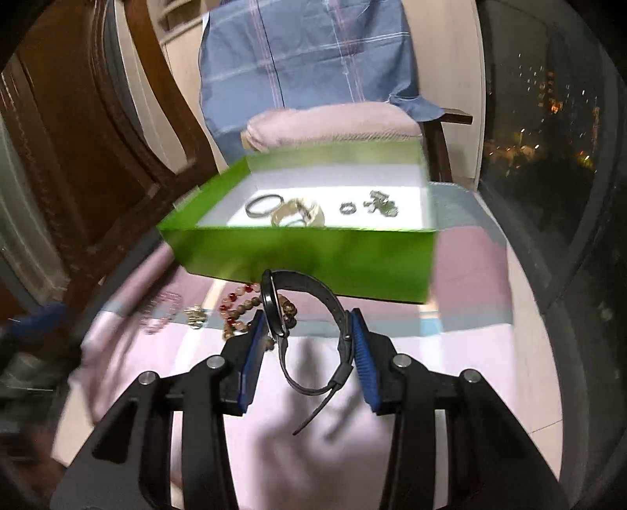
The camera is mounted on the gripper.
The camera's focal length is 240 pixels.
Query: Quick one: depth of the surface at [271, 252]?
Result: Estimated at 0.194 m.
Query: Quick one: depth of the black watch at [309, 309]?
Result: Estimated at 0.203 m.
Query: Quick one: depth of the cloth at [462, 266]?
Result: Estimated at 0.193 m.
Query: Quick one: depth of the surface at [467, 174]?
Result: Estimated at 0.991 m.
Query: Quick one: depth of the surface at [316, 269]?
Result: Estimated at 0.191 m.
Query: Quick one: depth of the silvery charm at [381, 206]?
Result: Estimated at 0.284 m.
